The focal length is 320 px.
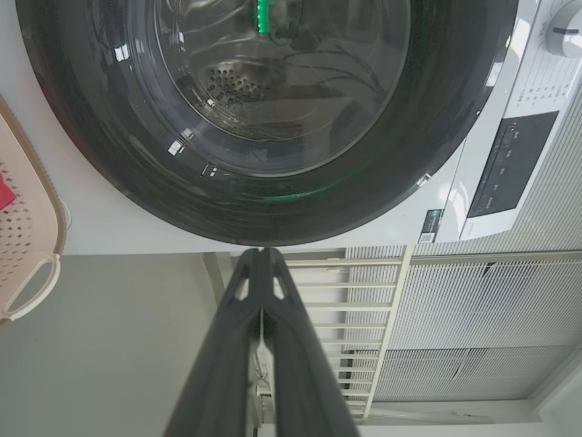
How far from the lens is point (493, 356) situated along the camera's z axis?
2.33 m

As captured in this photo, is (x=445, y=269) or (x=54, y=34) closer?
(x=54, y=34)

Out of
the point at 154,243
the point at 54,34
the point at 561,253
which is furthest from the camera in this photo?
the point at 561,253

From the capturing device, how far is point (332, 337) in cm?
209.7

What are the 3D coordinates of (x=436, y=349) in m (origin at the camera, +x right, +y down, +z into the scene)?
(1.005, 0.912, 2.279)

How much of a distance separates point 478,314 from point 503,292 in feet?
0.69

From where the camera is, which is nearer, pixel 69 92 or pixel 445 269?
pixel 69 92

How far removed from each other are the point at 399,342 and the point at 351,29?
7.362 ft

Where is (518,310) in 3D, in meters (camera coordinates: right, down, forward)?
(1.403, 0.571, 2.066)

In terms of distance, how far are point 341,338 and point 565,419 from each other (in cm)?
177.3

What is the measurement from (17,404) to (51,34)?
2.195 ft

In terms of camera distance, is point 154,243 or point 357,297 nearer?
point 154,243

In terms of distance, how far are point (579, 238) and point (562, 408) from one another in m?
1.47

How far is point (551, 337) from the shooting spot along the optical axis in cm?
221.5

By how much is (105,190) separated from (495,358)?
108.89 inches

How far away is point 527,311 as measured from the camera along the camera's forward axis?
6.798ft

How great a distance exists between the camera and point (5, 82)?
0.35 m

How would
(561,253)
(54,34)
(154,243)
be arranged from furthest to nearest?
1. (561,253)
2. (154,243)
3. (54,34)

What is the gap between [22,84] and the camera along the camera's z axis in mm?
354

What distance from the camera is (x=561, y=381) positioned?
2367mm

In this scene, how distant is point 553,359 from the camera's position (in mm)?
2354

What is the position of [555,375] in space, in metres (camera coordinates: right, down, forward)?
(1.954, 1.164, 2.436)

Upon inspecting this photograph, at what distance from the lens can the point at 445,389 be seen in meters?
2.58
